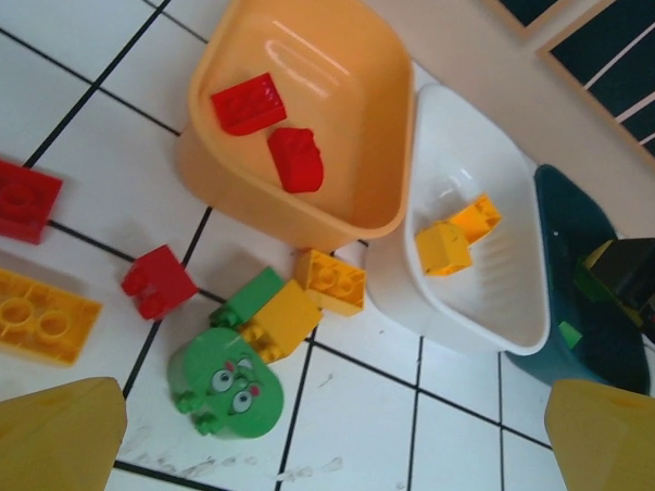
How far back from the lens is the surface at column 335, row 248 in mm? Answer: 309 mm
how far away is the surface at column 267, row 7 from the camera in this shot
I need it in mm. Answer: 379 mm
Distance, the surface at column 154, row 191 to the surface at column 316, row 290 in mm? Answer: 124 mm
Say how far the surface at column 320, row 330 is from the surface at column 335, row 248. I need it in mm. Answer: 59 mm
